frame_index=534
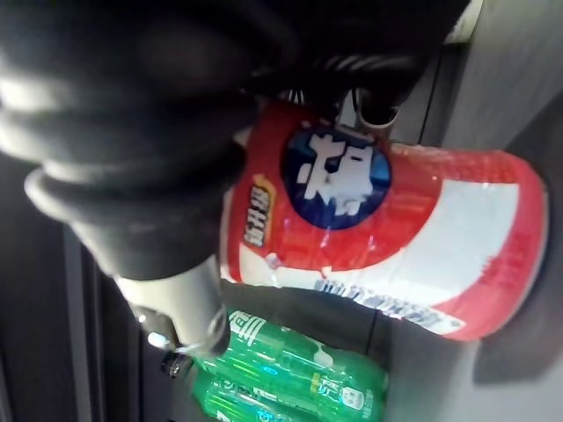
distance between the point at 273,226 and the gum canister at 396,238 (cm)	3.6
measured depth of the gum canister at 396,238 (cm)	7.6
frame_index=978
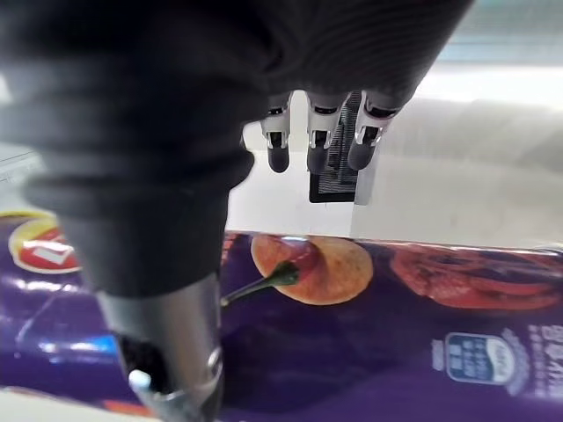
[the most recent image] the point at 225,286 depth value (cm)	9.3
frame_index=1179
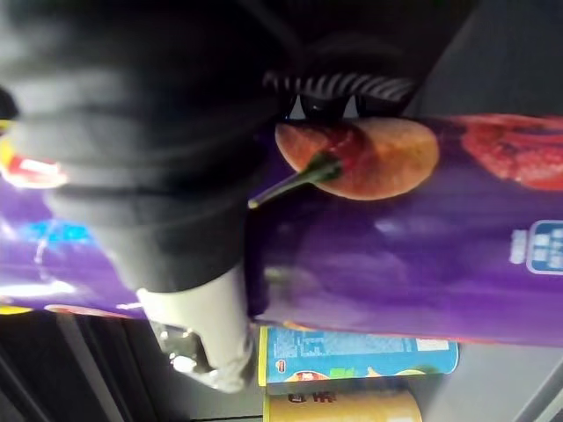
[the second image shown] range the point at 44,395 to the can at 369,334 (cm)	11.4
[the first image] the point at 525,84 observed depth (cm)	10.8
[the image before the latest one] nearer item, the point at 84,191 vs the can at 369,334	point at 84,191
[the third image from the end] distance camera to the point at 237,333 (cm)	27.6
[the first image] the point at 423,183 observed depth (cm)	7.6
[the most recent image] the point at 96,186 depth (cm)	5.2
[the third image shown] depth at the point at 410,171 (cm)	7.1
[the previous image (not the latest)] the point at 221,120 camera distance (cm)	5.1
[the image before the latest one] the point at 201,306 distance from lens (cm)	6.7
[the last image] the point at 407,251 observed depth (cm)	7.1
